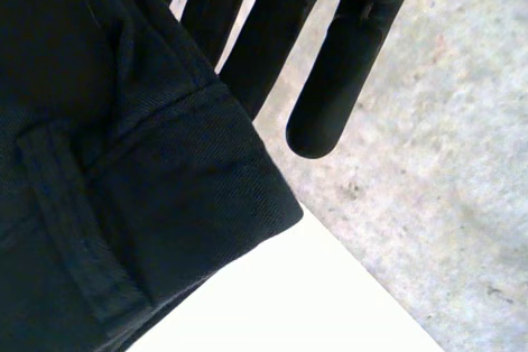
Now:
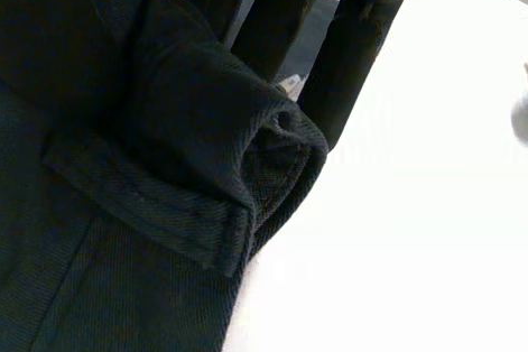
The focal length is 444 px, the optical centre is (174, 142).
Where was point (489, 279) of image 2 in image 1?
out of view
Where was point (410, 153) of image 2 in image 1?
out of view
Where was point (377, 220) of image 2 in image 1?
out of view
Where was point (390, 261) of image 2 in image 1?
out of view
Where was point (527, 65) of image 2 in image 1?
out of view
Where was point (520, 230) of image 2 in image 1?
out of view
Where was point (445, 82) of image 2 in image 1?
out of view
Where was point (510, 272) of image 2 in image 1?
out of view
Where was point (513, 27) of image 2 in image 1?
out of view
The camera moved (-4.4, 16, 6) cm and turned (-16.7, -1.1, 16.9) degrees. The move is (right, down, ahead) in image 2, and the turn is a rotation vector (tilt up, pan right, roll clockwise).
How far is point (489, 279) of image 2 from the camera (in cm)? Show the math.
Same point in image 1: out of view, so can't triangulate
Estimated depth ≈ 20.7 cm
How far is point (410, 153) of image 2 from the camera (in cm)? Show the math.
Same point in image 1: out of view, so can't triangulate
Estimated depth ≈ 24.9 cm
